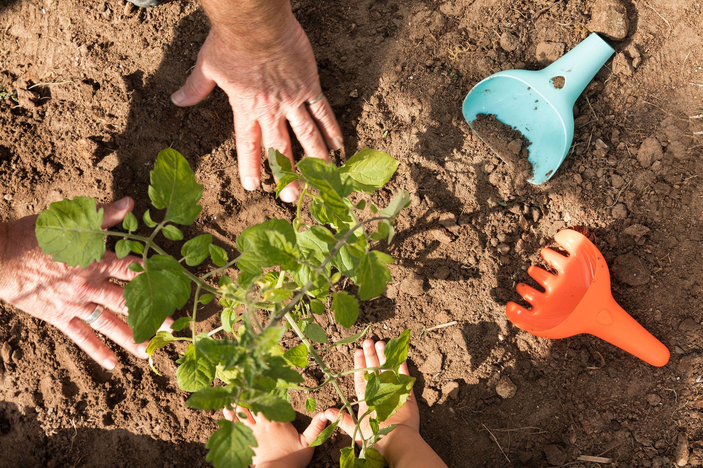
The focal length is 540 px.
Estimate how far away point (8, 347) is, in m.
0.656
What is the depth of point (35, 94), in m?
0.656
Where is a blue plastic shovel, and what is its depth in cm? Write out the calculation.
Location: (540, 103)
Endpoints: (499, 155), (606, 43)
Size in pixels = sqrt((606 - 499)^2 + (155 - 43)^2) = 155 px
Physical size ≈ 17.6 cm
Distance = focal length * physical size / size in pixels = 540 * 17.6 / 155 = 61.3 cm
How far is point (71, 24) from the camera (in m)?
0.660
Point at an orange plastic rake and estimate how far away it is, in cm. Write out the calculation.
Location: (581, 301)
Endpoints: (529, 267), (667, 361)
Size in pixels = sqrt((667 - 529)^2 + (361 - 267)^2) = 167 px
Physical size ≈ 18.6 cm
Distance = focal length * physical size / size in pixels = 540 * 18.6 / 167 = 60.1 cm
